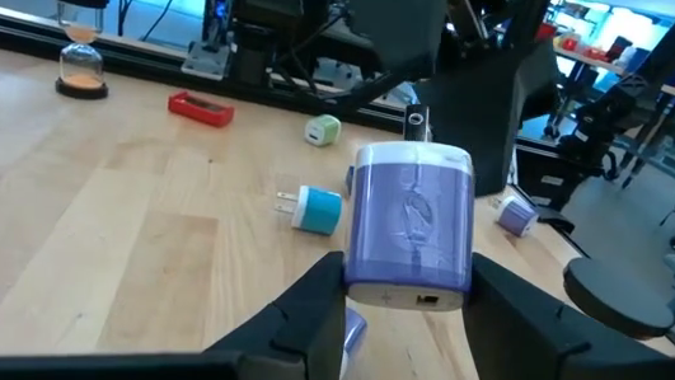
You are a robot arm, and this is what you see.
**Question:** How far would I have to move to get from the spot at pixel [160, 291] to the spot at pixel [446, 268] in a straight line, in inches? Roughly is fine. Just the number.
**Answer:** 8

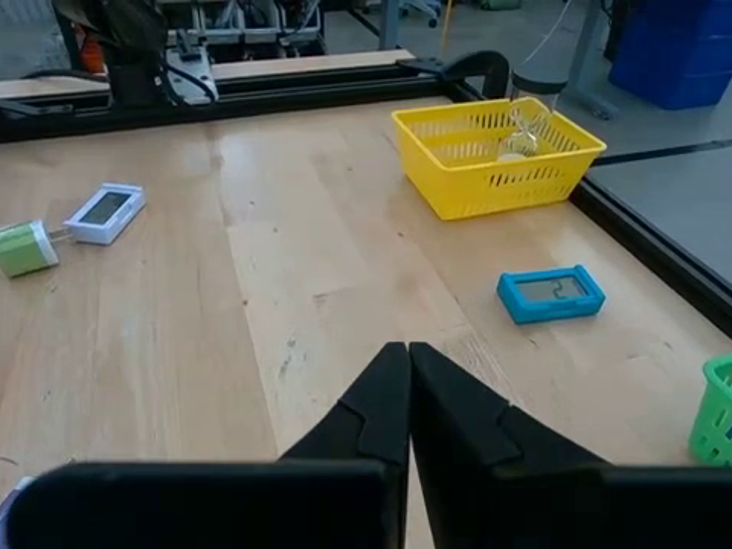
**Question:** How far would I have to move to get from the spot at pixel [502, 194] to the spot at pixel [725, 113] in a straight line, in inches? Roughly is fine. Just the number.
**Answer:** 116

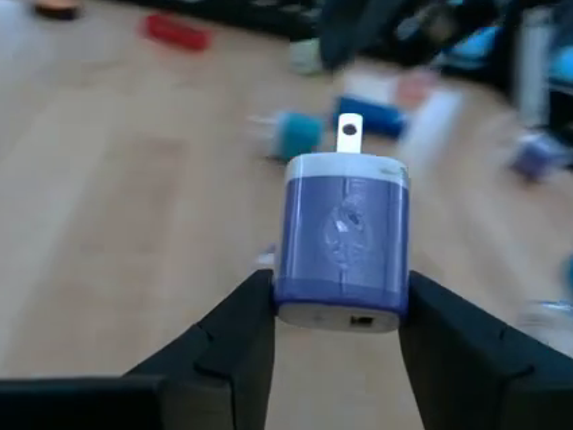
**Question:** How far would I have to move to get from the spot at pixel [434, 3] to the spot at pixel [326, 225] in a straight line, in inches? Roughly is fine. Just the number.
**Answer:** 6

